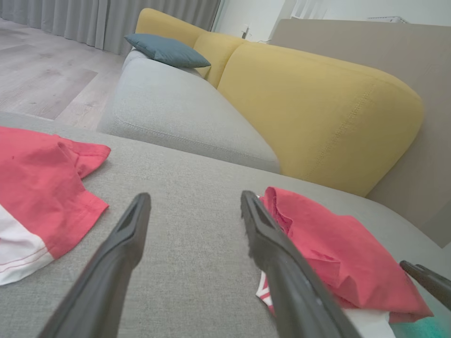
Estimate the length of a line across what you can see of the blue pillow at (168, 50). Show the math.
Actual size ≈ 65.1 cm
Endpoints: (125, 36), (210, 64)
Size in pixels = √((210 - 125)² + (64 - 36)²) = 89 px
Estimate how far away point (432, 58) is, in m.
0.695
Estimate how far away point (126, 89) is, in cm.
75.6
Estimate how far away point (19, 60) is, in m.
1.673
